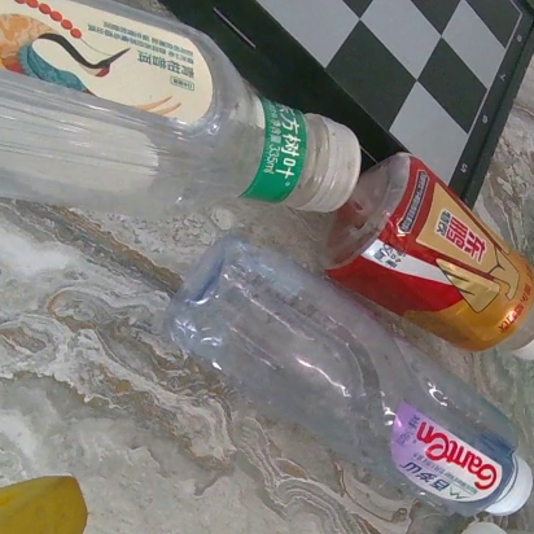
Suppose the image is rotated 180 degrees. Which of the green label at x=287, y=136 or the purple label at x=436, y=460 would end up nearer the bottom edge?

The green label.

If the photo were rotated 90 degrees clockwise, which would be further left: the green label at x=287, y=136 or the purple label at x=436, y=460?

The purple label.

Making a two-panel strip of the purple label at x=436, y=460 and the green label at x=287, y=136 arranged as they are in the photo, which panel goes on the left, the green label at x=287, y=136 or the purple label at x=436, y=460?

The green label.

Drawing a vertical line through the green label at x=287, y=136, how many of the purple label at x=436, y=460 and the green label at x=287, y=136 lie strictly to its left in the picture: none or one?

None.

